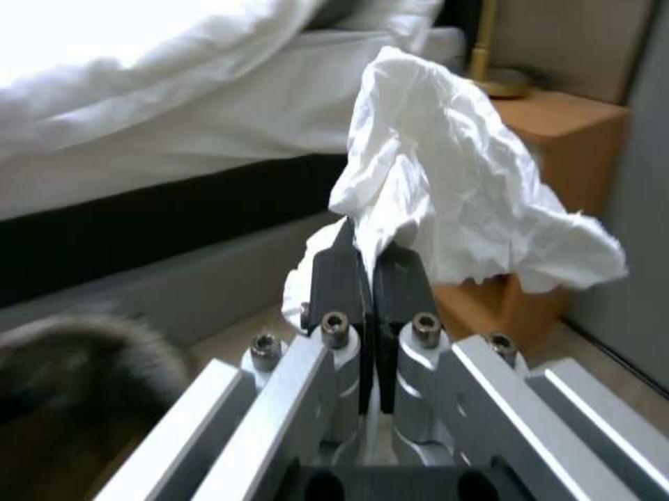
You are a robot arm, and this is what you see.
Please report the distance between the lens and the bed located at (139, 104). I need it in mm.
about 575 millimeters
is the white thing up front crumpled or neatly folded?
It's crumpled, with wrinkles all over.
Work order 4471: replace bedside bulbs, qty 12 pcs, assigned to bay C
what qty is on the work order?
12 pcs
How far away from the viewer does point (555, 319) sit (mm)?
about 861 millimeters
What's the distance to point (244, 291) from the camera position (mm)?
about 854 millimeters
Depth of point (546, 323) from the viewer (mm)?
about 832 millimeters
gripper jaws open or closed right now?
closed, jaws pinched together
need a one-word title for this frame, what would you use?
Bedroom
